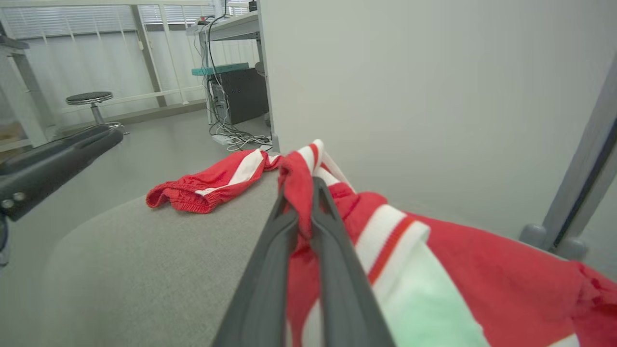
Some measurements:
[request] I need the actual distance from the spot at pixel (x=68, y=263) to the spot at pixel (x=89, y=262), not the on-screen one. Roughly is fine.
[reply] roughly 3 centimetres
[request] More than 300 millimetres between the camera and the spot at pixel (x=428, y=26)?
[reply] Yep
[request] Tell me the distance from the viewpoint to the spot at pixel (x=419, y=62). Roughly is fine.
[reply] That's 55 centimetres.
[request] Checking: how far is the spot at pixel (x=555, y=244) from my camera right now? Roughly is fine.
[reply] 47 centimetres, roughly.
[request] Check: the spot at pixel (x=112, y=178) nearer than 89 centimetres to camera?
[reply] Nope
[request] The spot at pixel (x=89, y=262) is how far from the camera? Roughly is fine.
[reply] Around 31 centimetres.
